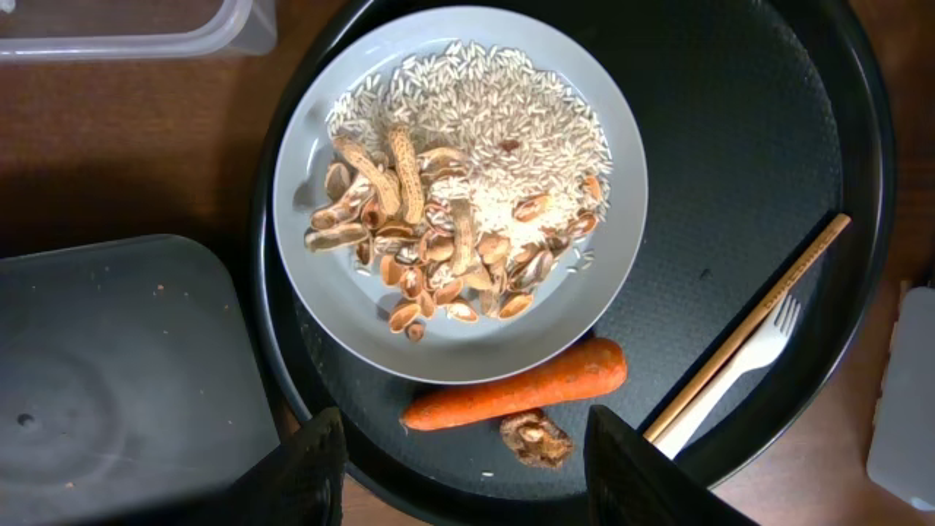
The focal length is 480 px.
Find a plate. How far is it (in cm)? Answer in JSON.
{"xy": [482, 351], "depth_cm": 26.9}
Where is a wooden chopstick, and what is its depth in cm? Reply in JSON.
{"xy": [839, 224], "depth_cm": 29.1}
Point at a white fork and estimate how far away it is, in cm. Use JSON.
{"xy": [761, 349], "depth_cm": 30.1}
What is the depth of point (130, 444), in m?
0.259
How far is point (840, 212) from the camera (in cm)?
29.3
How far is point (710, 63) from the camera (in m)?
0.255
